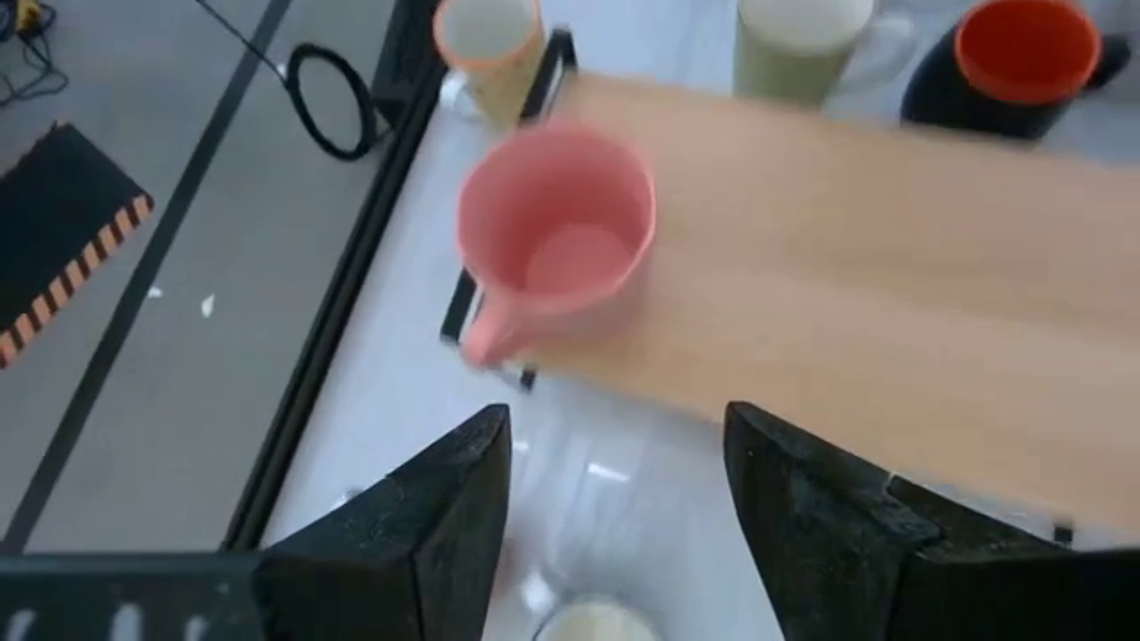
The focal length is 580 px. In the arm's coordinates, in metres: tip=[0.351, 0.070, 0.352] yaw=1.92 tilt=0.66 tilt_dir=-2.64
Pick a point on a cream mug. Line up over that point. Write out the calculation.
Cream mug: at (488, 32)
Going straight down, the gripper lands at: (643, 487)
Gap right in the image ≈ -0.110 m
Gap up in the image ≈ 0.344 m
Image right, in the arm's axes = (cos(yaw), sin(yaw)) = (cos(1.92), sin(1.92)) = (-0.342, 0.940)
Image up, in the arm's axes = (-sin(yaw), cos(yaw)) = (-0.940, -0.342)
Move = gap right × image right + gap up × image up = -0.110 × (-0.342, 0.940) + 0.344 × (-0.940, -0.342) = (-0.286, -0.221) m
Goal = tip + move = (0.351, 0.070) + (-0.286, -0.221) = (0.065, -0.151) m
Length of the move = √((-0.286)² + (-0.221)²) = 0.361 m
Lined up before the move (within 0.02 m)? 0.361 ≥ 0.02, so no
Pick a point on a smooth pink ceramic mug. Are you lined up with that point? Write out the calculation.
Smooth pink ceramic mug: at (556, 196)
Going straight down, the gripper lands at: (643, 487)
Gap right in the image ≈ -0.035 m
Gap up in the image ≈ 0.128 m
Image right, in the arm's axes = (cos(yaw), sin(yaw)) = (cos(1.92), sin(1.92)) = (-0.342, 0.940)
Image up, in the arm's axes = (-sin(yaw), cos(yaw)) = (-0.940, -0.342)
Move = gap right × image right + gap up × image up = -0.035 × (-0.342, 0.940) + 0.128 × (-0.940, -0.342) = (-0.108, -0.077) m
Goal = tip + move = (0.351, 0.070) + (-0.108, -0.077) = (0.243, -0.007) m
Length of the move = √((-0.108)² + (-0.077)²) = 0.133 m
Lined up (within 0.02 m)? 0.133 ≥ 0.02, so no
